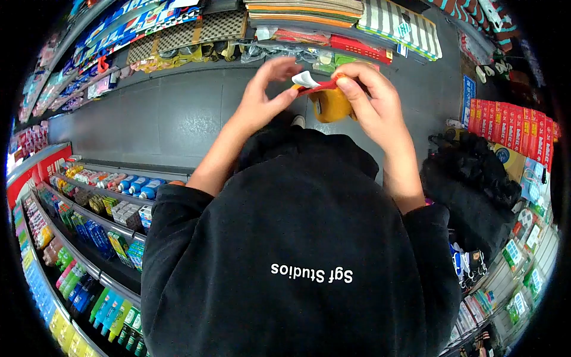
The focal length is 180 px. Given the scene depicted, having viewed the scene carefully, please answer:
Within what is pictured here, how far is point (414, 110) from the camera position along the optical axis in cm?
121.2

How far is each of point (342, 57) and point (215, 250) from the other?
42.18 inches

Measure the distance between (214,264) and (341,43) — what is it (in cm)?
87.0

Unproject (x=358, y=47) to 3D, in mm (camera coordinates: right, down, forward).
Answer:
(318, -601, 590)

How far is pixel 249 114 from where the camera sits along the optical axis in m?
0.262

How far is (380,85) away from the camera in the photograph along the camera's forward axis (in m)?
0.154

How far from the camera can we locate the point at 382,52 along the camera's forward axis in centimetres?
58.0

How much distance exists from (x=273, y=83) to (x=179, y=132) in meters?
1.290

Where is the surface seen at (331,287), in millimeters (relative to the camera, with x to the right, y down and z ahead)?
(42, 97, 149)

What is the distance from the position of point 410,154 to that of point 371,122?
8.8cm

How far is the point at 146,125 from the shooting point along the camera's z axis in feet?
4.111

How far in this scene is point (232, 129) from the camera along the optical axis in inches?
10.89

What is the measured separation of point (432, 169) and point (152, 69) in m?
2.549

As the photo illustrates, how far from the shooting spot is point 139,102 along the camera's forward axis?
1.191m

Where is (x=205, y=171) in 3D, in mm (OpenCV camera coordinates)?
(-136, -22, 288)

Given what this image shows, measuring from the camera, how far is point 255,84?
23.8 cm

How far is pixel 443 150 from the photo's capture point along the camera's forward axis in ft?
4.173
